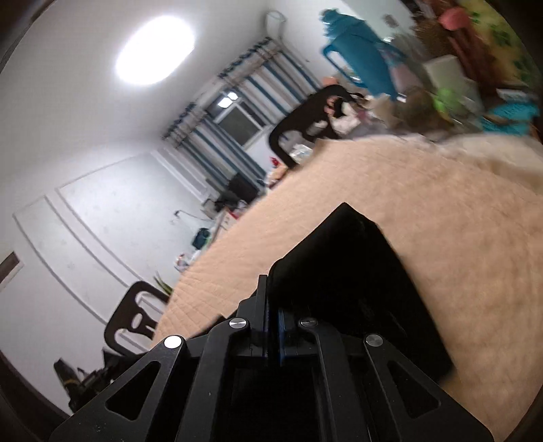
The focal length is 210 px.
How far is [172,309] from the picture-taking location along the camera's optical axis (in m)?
0.645

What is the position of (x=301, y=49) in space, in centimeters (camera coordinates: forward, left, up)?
(278.0, -58.1, 329.6)

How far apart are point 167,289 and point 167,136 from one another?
3.541 metres

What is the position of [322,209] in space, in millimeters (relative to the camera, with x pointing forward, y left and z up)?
(395, -101, 37)

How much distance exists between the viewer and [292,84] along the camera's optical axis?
3.536 m

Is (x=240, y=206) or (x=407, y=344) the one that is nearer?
(x=407, y=344)

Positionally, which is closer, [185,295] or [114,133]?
[185,295]

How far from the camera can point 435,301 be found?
0.129 meters

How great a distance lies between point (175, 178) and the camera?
135.13 inches

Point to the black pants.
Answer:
(353,272)

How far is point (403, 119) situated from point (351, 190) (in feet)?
0.738

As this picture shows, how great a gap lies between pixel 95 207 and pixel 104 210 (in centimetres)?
12.4

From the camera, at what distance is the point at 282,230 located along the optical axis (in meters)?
0.456

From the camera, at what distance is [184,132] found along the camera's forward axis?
12.717ft

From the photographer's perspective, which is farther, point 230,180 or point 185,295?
point 230,180

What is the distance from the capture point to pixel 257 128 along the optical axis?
157.77 inches

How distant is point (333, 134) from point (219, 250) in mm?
604

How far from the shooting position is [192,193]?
11.868ft
